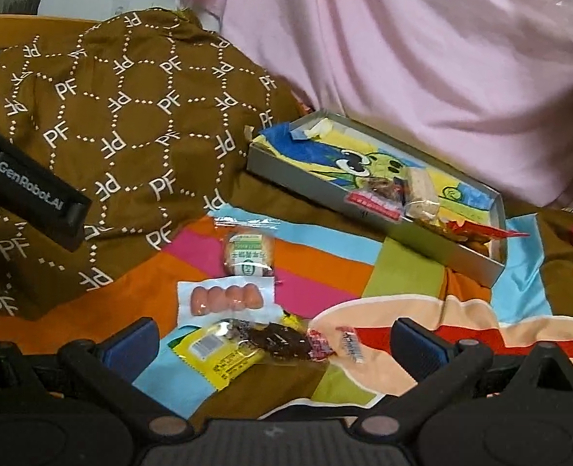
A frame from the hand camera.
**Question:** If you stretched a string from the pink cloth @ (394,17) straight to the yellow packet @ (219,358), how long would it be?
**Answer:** 60.9 cm.

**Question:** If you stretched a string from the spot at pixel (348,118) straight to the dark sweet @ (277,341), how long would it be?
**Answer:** 46.8 cm.

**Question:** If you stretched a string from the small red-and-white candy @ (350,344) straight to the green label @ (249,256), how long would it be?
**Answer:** 12.5 cm.

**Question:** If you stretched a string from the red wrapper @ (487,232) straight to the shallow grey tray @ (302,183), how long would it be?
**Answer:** 22.8 cm.

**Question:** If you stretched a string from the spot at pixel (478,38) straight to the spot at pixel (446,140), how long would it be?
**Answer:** 21.3 cm.

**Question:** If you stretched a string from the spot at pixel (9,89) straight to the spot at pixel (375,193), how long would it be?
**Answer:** 45.6 cm.

